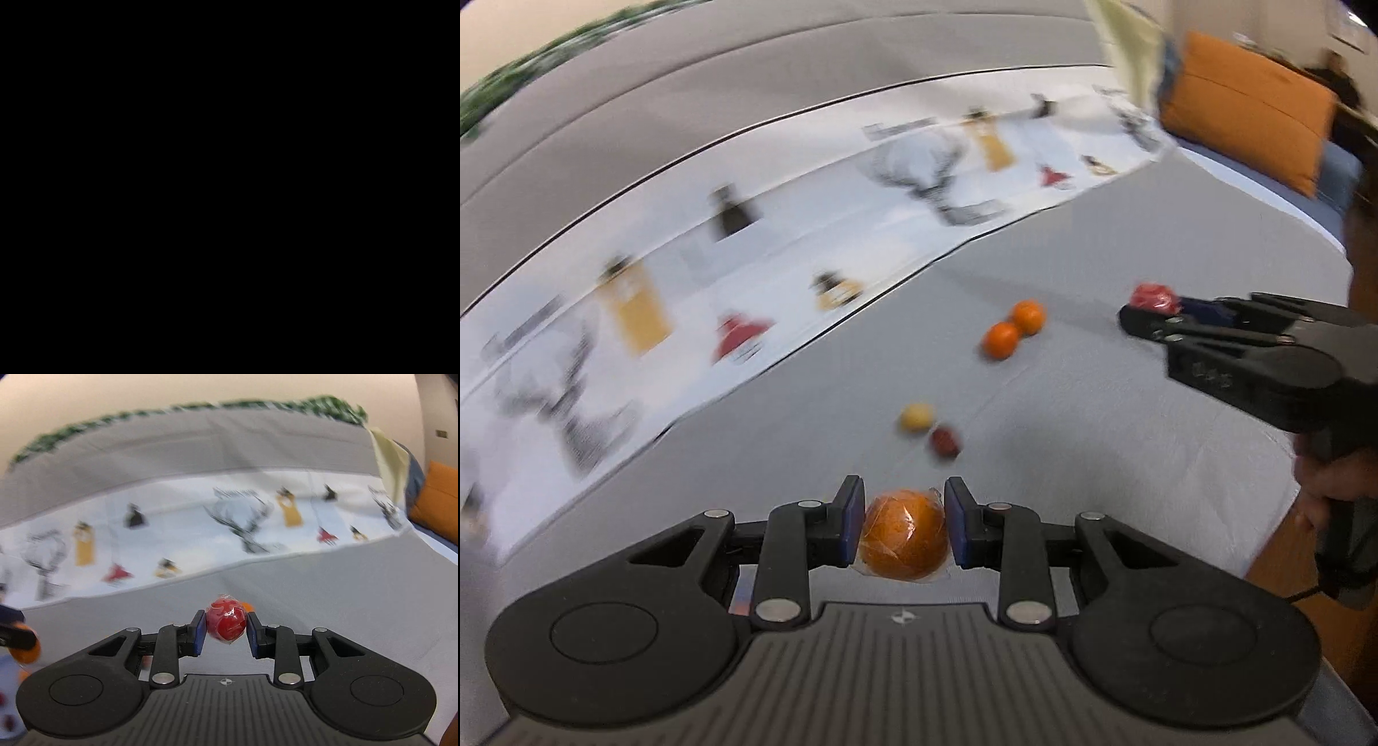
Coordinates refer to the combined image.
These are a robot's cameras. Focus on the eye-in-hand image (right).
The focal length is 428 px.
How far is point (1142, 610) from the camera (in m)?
0.05
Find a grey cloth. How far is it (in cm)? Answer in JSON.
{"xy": [1120, 460], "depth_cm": 32.1}
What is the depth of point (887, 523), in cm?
13.3
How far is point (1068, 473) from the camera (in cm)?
32.2
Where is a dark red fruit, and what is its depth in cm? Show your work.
Location: (944, 442)
Edges: (933, 429), (957, 457)
Size in the image = sqrt((957 - 933)**2 + (457 - 429)**2) = 37 px
True size ~ 3.1 cm
Depth = focal length * true size / size in the image = 428 * 3.1 / 37 = 35.9 cm
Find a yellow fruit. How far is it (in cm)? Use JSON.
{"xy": [919, 418], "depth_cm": 36.7}
